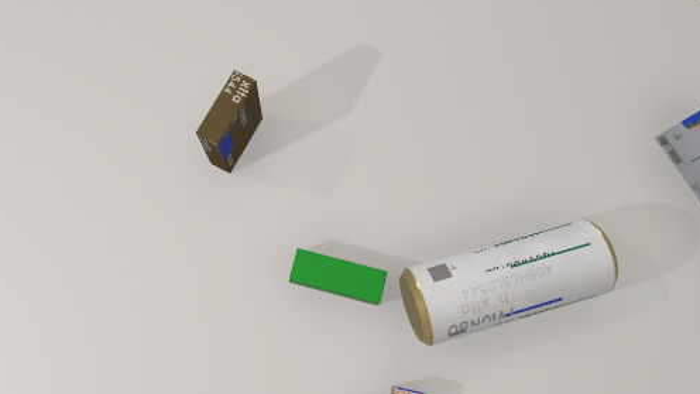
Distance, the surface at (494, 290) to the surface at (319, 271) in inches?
4.5 inches
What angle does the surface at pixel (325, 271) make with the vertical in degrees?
90 degrees
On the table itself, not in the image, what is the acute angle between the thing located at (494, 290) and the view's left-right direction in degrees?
17 degrees
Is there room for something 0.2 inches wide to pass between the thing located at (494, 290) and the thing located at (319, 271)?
yes
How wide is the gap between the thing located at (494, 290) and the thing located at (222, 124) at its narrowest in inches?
5.7 inches
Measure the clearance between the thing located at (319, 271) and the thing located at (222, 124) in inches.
3.0 inches
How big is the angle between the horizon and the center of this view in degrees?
76 degrees
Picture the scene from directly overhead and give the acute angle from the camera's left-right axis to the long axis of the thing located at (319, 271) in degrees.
14 degrees
